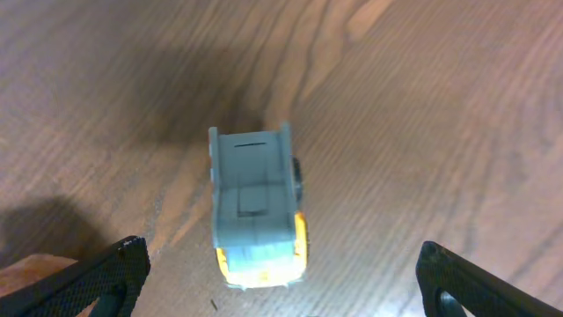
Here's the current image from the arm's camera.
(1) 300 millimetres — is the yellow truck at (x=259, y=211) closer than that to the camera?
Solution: yes
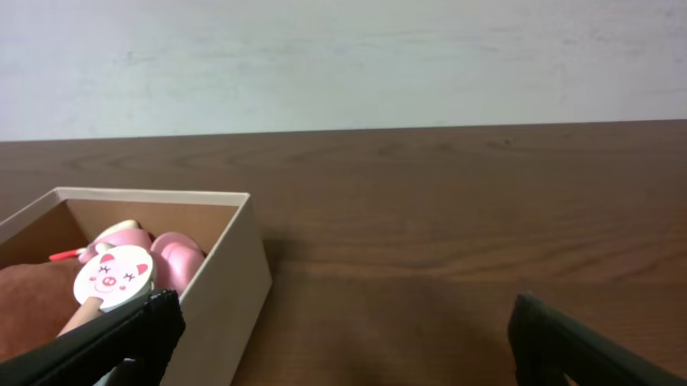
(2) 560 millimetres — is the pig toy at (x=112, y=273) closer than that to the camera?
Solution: yes
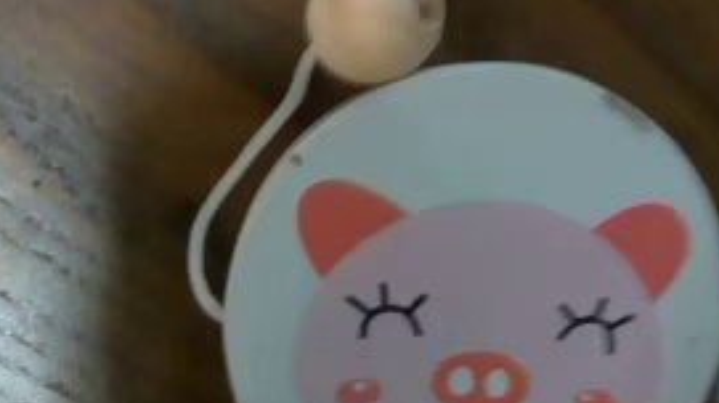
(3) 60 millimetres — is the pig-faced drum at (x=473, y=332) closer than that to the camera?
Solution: no
